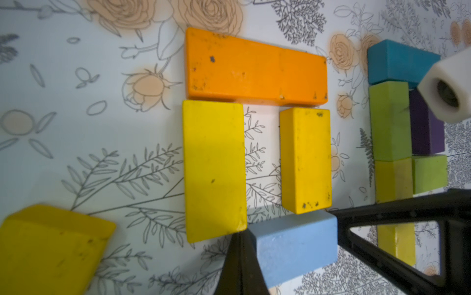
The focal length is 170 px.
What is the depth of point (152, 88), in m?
0.081
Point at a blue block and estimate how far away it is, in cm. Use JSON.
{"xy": [295, 241], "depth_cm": 9.4}
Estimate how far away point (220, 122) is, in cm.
8.0
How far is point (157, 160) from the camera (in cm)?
8.2
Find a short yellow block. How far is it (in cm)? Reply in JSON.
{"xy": [53, 241], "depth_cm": 5.8}
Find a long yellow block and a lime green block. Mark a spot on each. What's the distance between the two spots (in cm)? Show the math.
Long yellow block: pixel (213, 121), depth ~ 7.9 cm
Lime green block: pixel (390, 92), depth ~ 13.1 cm
Offset across the image ~ 13.6 cm
Depth offset = 13.1 - 7.9 = 5.2 cm
Total distance = sqrt(offset across the image**2 + depth offset**2) = sqrt(13.6**2 + 5.2**2) = 14.6 cm
